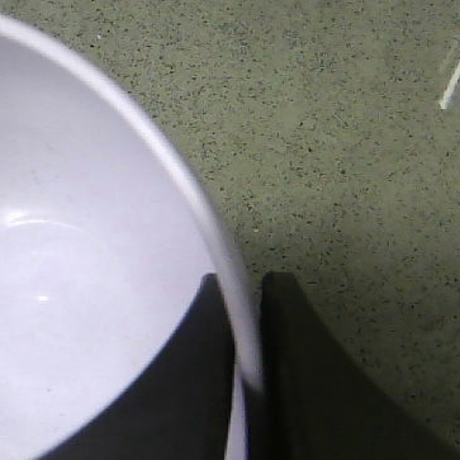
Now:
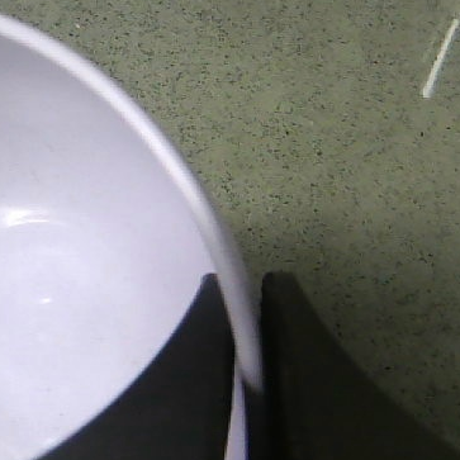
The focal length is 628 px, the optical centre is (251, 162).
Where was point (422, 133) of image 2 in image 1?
[448, 153]
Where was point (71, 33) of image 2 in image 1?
[92, 44]
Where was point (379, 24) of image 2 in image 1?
[404, 40]
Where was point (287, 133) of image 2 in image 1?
[309, 150]
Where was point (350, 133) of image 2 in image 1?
[374, 152]
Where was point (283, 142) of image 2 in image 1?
[306, 160]
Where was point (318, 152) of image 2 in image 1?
[342, 171]
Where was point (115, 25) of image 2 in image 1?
[137, 37]
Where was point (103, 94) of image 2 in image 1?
moved
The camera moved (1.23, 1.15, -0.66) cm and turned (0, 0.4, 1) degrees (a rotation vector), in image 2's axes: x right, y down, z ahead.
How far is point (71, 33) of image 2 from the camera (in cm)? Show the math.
Match in image 1: (92, 44)
Lens distortion: small
Without the rotation = (92, 44) rotated by (0, -0.4, -1) degrees = (85, 47)
Shift in x = 85 - 71 = 14 px
Pixels from centre = 85 - 251 = -166 px
Depth = (focal length * move right - pixels from centre * move ahead) / shift = (628 * 1.23 - (-166) * (-0.66)) / 14 = (772.44 - 109.56) / 14 = 662.88 / 14 = 47.3 cm
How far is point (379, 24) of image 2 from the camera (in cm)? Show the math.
Match in image 1: (404, 40)
Lens distortion: small
Without the rotation = (404, 40) rotated by (0, -0.4, -1) degrees = (397, 38)
Shift in x = 397 - 379 = 18 px
Pixels from centre = 397 - 251 = 146 px
Depth = (focal length * move right - pixels from centre * move ahead) / shift = (628 * 1.23 - 146 * (-0.66)) / 18 = (772.44 - (-96.36)) / 18 = 868.8 / 18 = 48.3 cm
